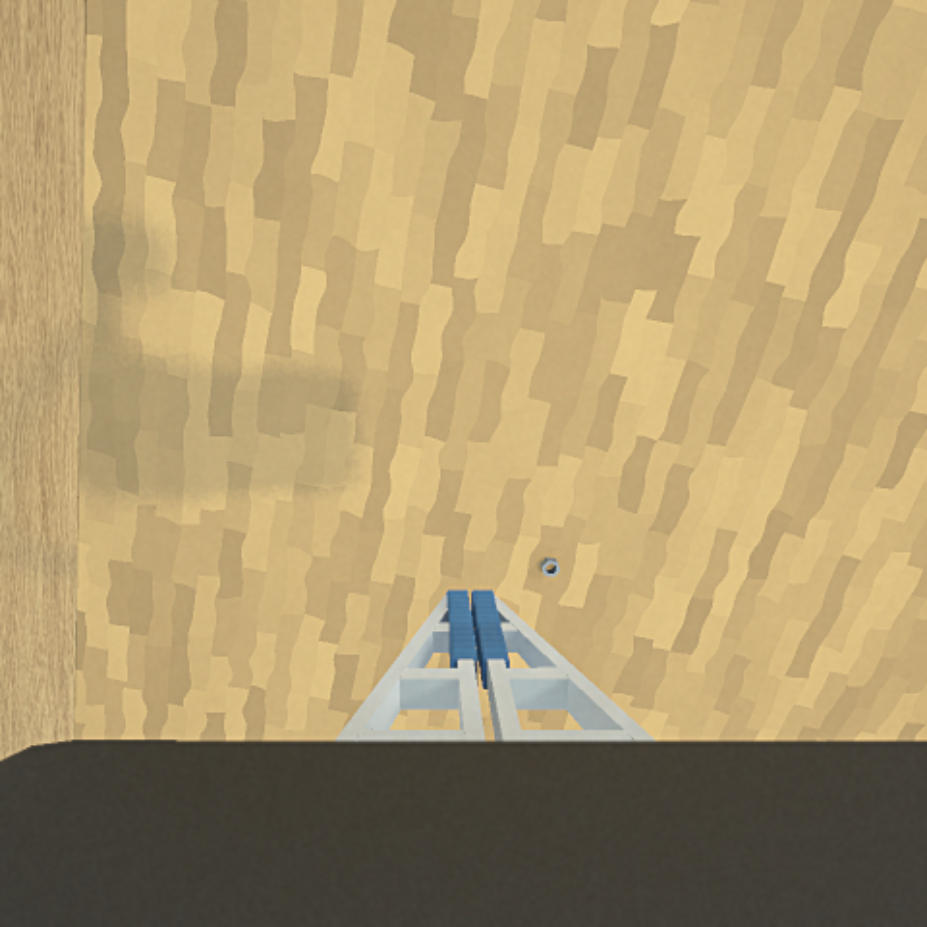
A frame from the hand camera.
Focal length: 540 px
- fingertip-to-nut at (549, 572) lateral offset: Right 6.1 centimetres.
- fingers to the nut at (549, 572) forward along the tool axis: 16.7 centimetres.
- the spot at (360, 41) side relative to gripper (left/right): Left.
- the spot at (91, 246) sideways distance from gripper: Left 17.8 centimetres.
